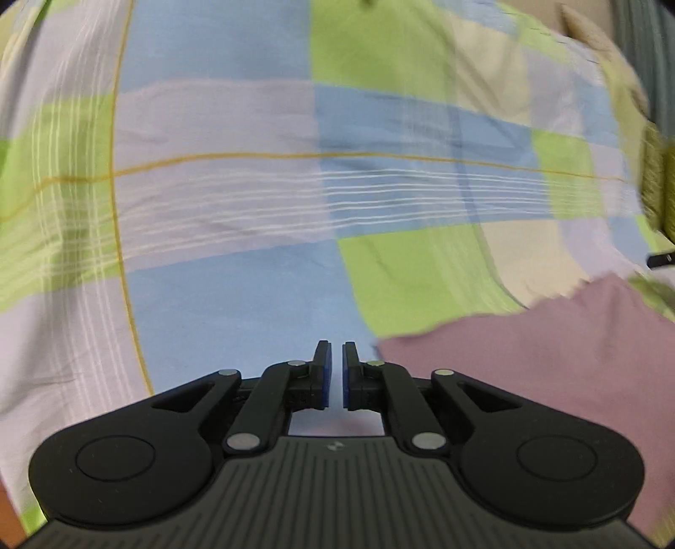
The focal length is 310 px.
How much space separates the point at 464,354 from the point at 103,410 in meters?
0.278

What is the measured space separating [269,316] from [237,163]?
0.122 m

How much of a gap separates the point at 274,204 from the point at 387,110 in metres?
0.152

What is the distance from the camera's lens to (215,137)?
0.217 meters

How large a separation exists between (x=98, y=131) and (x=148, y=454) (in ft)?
0.793

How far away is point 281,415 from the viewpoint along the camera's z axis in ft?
0.241

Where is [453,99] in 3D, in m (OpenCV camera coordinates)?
(0.137, -0.211, 0.314)

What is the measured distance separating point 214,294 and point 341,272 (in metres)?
0.105

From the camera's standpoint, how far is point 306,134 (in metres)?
0.251

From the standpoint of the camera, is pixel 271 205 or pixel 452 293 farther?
pixel 452 293

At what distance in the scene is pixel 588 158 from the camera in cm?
42.0

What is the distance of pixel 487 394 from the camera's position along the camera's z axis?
0.251 ft

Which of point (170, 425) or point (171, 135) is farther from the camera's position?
point (171, 135)

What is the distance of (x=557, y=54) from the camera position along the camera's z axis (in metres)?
0.366

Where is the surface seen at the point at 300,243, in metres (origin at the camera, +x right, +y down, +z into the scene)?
(-0.030, -0.026, 0.253)

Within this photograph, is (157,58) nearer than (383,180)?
Yes

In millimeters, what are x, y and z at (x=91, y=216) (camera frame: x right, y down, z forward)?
(-182, -44, 177)

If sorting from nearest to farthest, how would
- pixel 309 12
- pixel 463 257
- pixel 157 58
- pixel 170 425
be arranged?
pixel 170 425 → pixel 157 58 → pixel 309 12 → pixel 463 257

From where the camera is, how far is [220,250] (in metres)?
0.224

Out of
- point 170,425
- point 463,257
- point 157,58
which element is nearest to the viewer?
point 170,425

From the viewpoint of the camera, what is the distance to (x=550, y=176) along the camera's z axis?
1.302 ft

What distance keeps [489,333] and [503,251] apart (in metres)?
0.133

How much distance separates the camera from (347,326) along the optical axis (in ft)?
0.802
